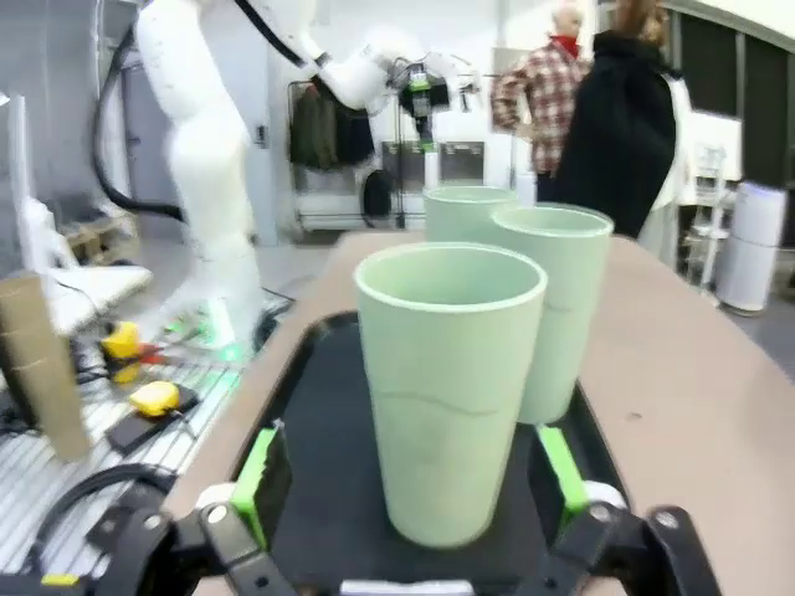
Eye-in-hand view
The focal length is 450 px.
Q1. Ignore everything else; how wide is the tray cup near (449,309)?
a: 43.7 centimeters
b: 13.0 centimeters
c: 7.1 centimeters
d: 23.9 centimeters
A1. c

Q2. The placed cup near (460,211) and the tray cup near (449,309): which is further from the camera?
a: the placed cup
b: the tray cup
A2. a

